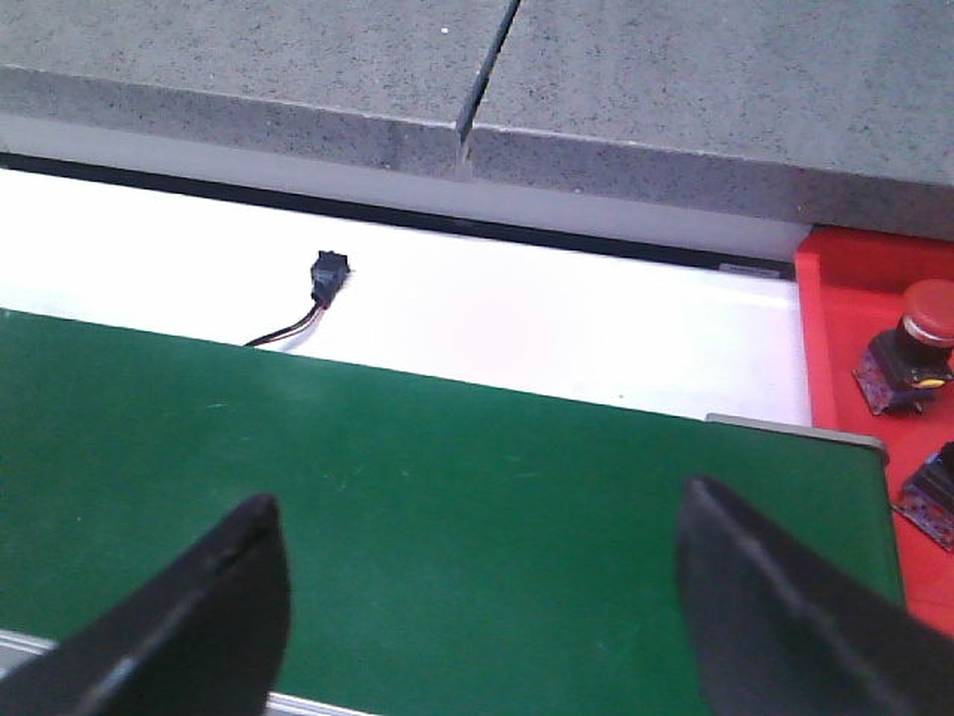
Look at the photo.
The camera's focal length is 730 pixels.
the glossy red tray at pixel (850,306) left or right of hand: Right
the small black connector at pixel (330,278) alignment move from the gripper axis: Left by 9.7 centimeters / down by 5.7 centimeters
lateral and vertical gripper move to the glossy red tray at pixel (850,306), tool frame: Right by 23.2 centimeters / down by 7.2 centimeters
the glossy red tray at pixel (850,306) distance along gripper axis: 34.8 centimeters
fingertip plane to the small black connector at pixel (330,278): 35.7 centimeters
